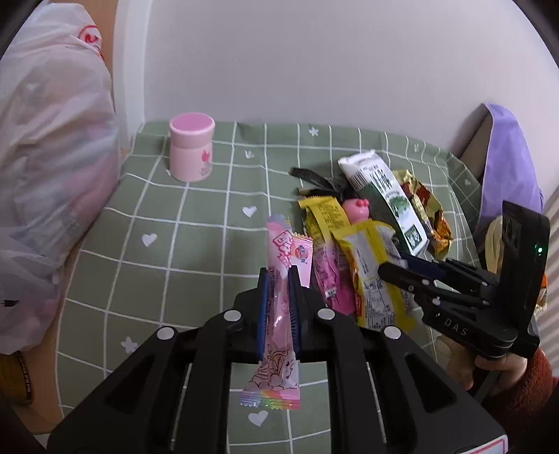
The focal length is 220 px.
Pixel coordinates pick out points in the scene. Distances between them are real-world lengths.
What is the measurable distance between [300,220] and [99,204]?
0.713 feet

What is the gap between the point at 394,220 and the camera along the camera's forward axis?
0.23m

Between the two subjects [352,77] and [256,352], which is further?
[352,77]

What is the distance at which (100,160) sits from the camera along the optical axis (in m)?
0.14

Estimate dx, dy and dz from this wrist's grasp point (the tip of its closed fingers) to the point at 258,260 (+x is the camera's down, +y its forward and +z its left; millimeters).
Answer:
(-1, 67, 17)

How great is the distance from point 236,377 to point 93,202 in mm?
195

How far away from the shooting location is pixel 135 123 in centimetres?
23.1

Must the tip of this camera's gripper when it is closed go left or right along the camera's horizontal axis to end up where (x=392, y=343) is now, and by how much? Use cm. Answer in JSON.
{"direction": "right", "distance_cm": 4.0}

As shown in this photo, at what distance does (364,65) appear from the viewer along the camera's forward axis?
0.22 metres

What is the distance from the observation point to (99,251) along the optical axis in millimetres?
148

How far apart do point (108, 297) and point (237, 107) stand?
0.911 feet

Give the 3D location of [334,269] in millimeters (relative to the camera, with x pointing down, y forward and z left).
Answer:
(41, 187, -52)

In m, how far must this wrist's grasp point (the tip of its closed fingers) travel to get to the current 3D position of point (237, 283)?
0.06

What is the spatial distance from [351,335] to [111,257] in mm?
195

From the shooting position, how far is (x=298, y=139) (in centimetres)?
29.6

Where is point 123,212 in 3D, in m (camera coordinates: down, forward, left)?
(-0.012, 0.179, 0.156)

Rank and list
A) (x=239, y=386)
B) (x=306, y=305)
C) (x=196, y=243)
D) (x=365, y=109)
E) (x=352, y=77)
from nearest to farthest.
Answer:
(x=306, y=305) → (x=239, y=386) → (x=196, y=243) → (x=352, y=77) → (x=365, y=109)

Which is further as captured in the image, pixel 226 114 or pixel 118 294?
pixel 226 114

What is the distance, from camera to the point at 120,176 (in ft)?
0.65

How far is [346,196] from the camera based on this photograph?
254mm

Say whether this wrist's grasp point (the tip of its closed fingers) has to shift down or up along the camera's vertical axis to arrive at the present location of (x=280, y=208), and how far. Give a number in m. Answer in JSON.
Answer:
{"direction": "up", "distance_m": 0.052}

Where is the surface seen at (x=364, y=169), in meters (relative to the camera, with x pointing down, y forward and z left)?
(-0.066, 0.237, -0.105)

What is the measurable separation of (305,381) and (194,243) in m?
0.16

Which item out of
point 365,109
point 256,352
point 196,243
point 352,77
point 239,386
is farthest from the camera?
point 365,109

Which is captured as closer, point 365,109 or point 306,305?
point 306,305

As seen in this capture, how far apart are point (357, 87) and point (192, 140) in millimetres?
236

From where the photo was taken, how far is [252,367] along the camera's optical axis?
0.454 ft
